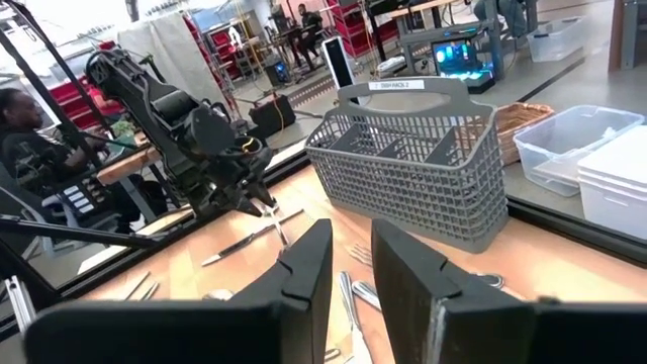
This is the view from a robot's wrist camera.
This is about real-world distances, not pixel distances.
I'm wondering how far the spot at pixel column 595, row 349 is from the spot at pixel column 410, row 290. 41 millimeters or so.
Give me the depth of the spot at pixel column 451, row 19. That's 3627 millimeters.
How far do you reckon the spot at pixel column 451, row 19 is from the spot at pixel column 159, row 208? I'd say 3522 millimeters.
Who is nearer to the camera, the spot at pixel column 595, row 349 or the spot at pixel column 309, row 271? The spot at pixel column 595, row 349 is in front.
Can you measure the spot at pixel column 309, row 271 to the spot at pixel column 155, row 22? My estimate is 4213 millimeters.
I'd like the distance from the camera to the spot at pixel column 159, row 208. Close to 2011 millimeters.
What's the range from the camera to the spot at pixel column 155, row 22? The depth is 3482 millimeters.
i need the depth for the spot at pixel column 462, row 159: Around 438 millimeters.
